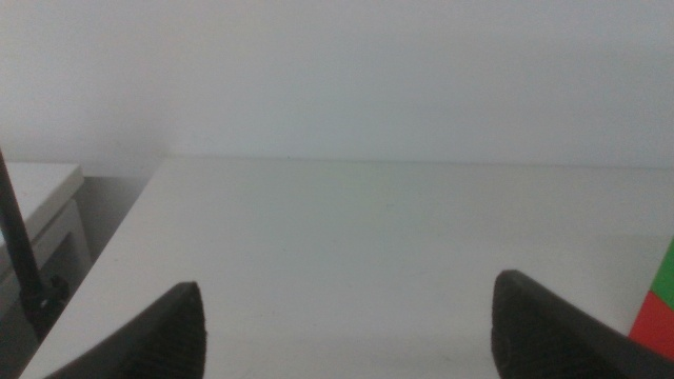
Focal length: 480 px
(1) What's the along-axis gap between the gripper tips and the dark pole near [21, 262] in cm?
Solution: about 26.0cm
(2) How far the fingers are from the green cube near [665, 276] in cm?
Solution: about 32.0cm
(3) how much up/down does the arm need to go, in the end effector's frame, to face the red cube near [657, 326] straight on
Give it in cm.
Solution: 14.6cm down
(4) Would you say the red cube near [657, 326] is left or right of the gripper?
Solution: right
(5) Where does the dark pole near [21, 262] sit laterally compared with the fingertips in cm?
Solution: 27.3cm left
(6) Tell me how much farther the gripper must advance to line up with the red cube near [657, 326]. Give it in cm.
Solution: about 18.9cm
